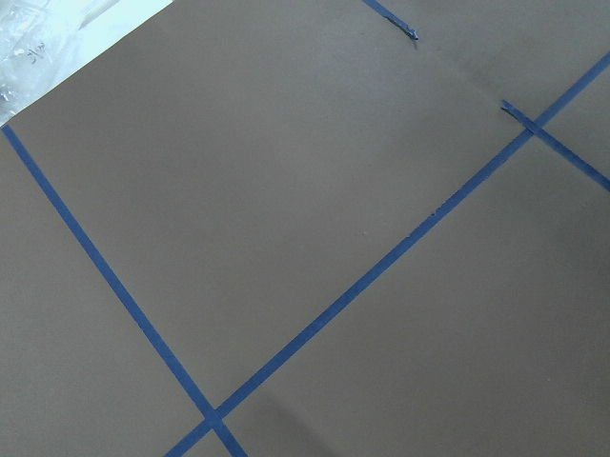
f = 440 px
Prompt: How far away does pixel (465, 221) sit from the point where this was shot in cm? Spell it out.
Response: forty-one centimetres

Prompt: Based on this photo, what's the distance between pixel (536, 43) and pixel (465, 221) in cm? Spell it out.
Response: twenty-two centimetres

Prompt: what depth is pixel (63, 32) at
Answer in cm. Spell it out.
Response: sixty-five centimetres

Prompt: How do pixel (144, 360) and pixel (536, 43) compare, which is closer to the camera?
Response: pixel (144, 360)

Prompt: What's the camera's distance to pixel (603, 83) in cm? Spell it out.
Response: forty-four centimetres

Prompt: Estimate depth: pixel (6, 415). Answer in cm. Spell it out.
Response: thirty-nine centimetres

Prompt: how far is it pixel (603, 83) to pixel (144, 360)
Answer in cm. Spell it out.
Response: fifty-one centimetres

Prompt: Work out how far pixel (193, 361) is from the camera's viewpoint. Answer in cm. Spell it out.
Response: thirty-nine centimetres

